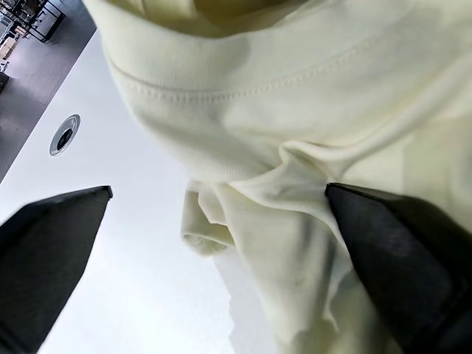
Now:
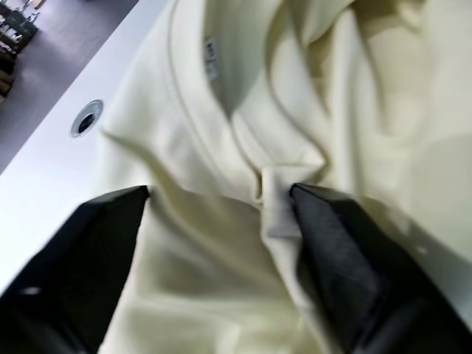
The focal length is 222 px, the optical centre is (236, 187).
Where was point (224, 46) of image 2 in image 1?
out of view
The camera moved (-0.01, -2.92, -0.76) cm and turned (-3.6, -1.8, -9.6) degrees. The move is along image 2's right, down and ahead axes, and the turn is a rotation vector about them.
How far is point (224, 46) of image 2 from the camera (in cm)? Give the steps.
Match in image 1: out of view, so can't triangulate
Depth ≈ 9.3 cm
